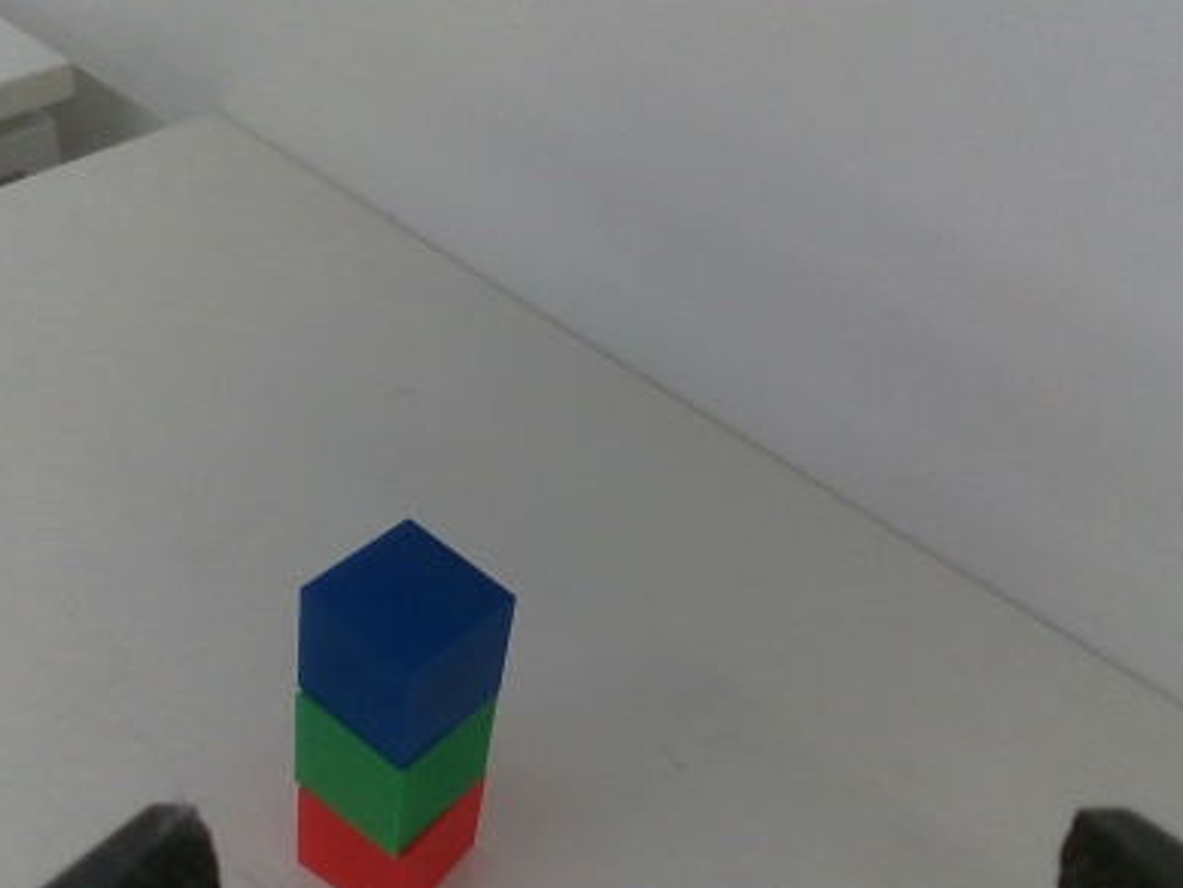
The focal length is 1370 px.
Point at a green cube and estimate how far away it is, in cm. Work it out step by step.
Pixel: (384, 795)
Edge pixels: (295, 773), (480, 776)
Span in the image = √((480 − 295)² + (776 − 773)²) = 185 px
True span ≈ 6.6 cm
Distance from the camera = focal length × true span ÷ span in the image = 1370 × 6.6 ÷ 185 = 48.9 cm
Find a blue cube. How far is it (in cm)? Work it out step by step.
Pixel: (405, 612)
Edge pixels: (327, 573), (482, 705)
Span in the image = √((482 − 327)² + (705 − 573)²) = 204 px
True span ≈ 7.0 cm
Distance from the camera = focal length × true span ÷ span in the image = 1370 × 7.0 ÷ 204 = 47.0 cm
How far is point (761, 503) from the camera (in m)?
0.72
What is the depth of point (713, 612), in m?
0.66
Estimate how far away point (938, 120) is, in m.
0.60
